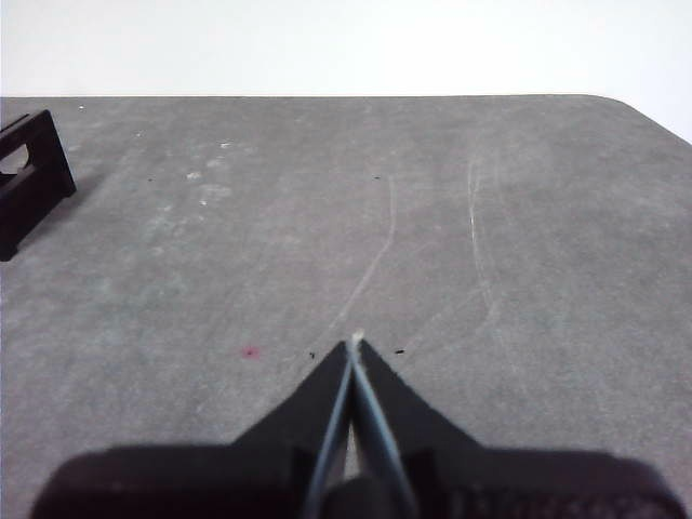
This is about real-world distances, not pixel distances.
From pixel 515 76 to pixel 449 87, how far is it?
0.092 meters

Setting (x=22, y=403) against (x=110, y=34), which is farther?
(x=110, y=34)

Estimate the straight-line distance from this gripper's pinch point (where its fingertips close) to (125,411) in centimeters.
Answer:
17.9

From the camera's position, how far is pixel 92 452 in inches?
9.30

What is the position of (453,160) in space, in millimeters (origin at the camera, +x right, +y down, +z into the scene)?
(106, -105, 523)

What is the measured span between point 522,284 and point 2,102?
73.9 cm

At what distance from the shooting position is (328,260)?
1.216 ft

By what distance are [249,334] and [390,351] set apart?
0.089m

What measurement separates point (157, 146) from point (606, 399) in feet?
1.654

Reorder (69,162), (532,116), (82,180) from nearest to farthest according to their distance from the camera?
(82,180) < (69,162) < (532,116)

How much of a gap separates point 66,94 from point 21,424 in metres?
0.604

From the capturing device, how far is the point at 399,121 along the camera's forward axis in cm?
62.8

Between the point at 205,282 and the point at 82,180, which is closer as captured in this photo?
the point at 205,282

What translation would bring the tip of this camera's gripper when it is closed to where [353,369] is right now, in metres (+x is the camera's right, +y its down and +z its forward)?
(0.000, -0.001, -0.024)

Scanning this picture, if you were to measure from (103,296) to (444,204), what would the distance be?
0.285 meters

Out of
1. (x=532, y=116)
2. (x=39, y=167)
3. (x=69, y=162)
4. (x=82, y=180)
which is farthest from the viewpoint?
(x=532, y=116)

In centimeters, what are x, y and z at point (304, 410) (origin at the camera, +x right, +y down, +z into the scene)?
(-0.9, 2.8, 9.0)

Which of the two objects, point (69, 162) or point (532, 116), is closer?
point (69, 162)

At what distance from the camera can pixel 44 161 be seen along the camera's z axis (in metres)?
0.419

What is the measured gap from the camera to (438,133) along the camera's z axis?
0.590 m

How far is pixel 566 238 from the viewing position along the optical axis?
0.394 m

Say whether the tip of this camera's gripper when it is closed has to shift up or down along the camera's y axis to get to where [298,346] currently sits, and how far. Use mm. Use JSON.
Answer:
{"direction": "down", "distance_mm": 28}

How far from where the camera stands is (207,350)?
0.958 feet

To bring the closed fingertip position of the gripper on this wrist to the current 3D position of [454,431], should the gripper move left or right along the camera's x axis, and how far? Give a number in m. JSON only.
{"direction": "right", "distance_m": 0.017}

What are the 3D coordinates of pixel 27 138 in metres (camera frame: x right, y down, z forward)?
(-0.263, -0.096, 0.393)

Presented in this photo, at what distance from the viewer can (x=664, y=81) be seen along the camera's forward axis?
0.692 meters

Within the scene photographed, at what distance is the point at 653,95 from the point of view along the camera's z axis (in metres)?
0.703
